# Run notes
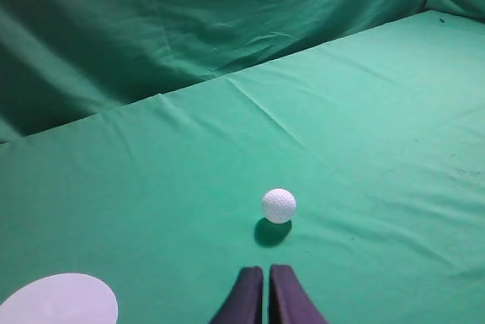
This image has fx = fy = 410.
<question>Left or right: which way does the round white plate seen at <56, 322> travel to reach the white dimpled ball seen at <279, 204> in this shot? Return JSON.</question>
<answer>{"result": "right"}</answer>
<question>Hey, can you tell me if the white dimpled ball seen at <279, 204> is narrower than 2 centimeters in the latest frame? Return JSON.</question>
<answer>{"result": false}</answer>
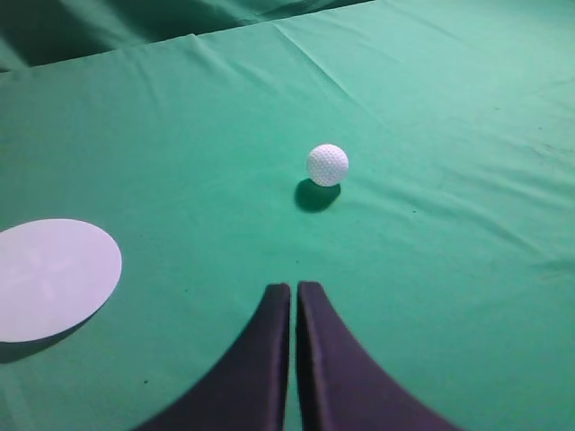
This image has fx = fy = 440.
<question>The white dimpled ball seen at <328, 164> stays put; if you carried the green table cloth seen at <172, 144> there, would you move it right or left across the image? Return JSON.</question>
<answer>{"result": "right"}</answer>
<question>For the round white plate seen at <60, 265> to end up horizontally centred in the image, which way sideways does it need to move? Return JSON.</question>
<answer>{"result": "right"}</answer>
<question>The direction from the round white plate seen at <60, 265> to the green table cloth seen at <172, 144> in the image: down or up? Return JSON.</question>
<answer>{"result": "up"}</answer>
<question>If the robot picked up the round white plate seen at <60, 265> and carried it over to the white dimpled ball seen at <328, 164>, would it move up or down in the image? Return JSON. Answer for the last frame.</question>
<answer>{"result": "up"}</answer>
